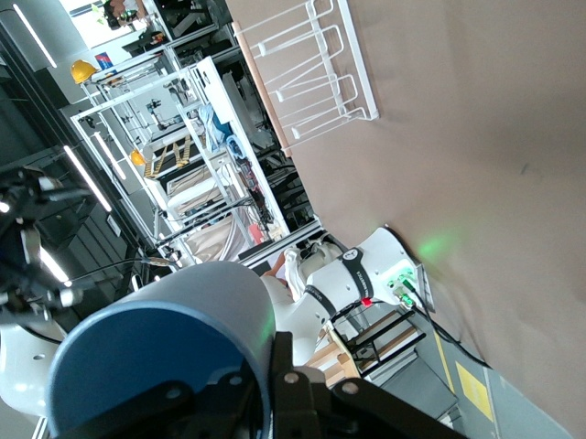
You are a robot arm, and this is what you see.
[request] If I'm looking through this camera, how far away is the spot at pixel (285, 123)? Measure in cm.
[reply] 91.0 centimetres.
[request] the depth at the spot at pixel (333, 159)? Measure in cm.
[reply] 105.8 centimetres.
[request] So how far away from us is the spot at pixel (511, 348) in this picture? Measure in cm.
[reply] 66.8 centimetres.
